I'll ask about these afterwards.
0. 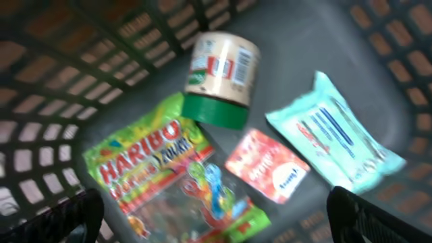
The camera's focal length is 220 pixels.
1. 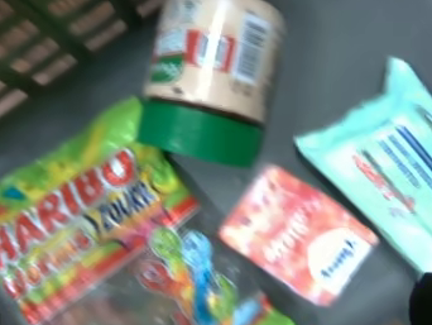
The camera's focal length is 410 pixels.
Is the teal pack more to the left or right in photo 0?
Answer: right
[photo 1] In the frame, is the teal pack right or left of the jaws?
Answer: right
